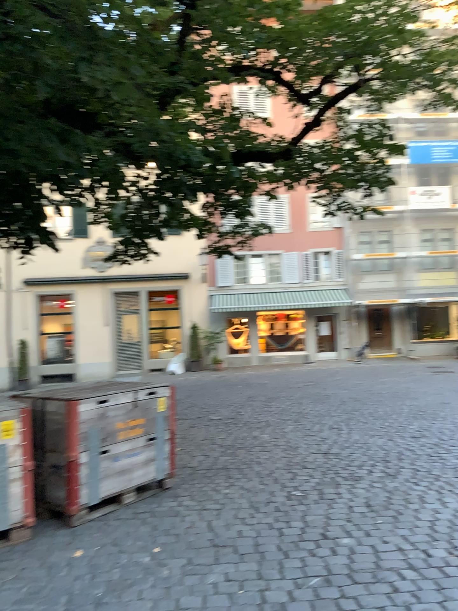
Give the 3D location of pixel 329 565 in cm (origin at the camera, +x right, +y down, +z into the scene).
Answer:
(61, 160, 305)

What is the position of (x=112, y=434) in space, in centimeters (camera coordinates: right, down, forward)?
(-94, 110, 415)

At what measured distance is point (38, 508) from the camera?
13.2ft

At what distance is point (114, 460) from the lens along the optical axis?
13.7 ft

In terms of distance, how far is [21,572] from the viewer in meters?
3.07

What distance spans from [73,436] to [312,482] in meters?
2.13

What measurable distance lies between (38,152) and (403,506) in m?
4.11

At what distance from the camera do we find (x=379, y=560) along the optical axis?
310cm

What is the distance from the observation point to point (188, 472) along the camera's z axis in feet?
16.2

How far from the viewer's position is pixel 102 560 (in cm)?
319

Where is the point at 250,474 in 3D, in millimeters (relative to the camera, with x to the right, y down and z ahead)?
(212, 1665, 4820)

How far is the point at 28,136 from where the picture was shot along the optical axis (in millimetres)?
4000

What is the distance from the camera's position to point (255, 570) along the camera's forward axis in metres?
3.01

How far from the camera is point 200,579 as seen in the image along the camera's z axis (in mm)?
2922
